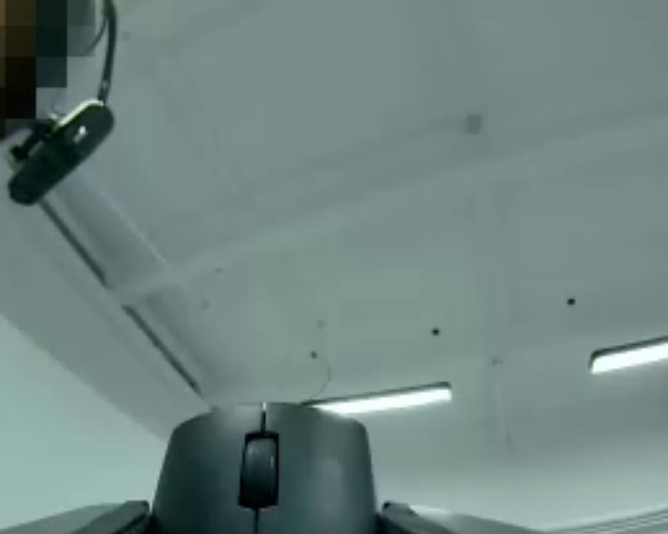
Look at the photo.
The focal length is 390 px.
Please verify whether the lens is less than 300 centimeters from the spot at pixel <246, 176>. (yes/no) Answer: yes
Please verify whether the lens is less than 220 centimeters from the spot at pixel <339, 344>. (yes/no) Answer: no
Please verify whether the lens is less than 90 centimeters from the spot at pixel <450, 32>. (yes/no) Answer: no
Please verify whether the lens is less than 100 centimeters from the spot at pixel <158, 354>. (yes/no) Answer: no
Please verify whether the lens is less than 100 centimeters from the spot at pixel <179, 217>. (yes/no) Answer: no
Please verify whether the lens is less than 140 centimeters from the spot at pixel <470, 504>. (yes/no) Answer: no
